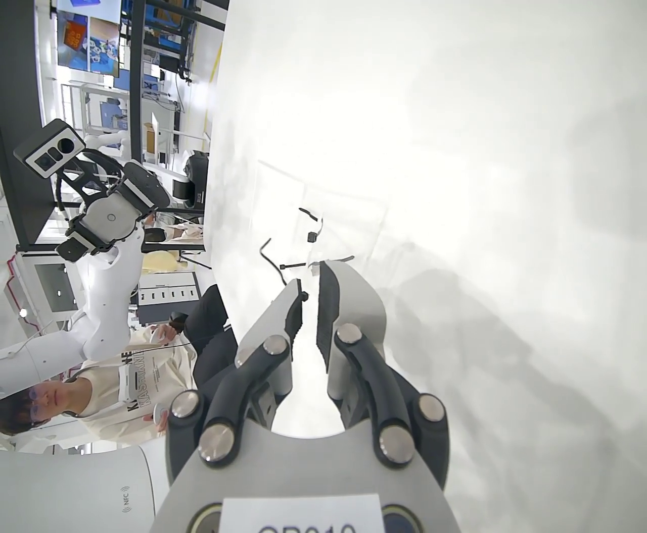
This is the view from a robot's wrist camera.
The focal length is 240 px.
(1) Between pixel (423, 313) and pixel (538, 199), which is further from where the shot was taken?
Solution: Pixel (423, 313).
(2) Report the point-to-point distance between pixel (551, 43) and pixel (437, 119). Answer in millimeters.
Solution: Approx. 47 millimetres.
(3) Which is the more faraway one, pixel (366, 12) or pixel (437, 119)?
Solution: Pixel (366, 12).
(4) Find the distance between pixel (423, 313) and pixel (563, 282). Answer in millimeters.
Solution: Approx. 59 millimetres.
